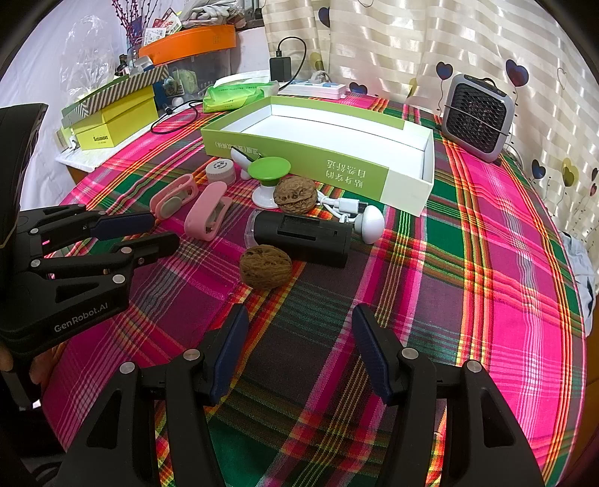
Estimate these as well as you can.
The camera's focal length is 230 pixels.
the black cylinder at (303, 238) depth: 13.8 centimetres
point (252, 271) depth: 12.0 centimetres
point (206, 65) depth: 42.7 centimetres
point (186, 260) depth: 15.0 centimetres
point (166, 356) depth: 10.7 centimetres
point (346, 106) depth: 26.0 centimetres
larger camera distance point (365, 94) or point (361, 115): point (365, 94)
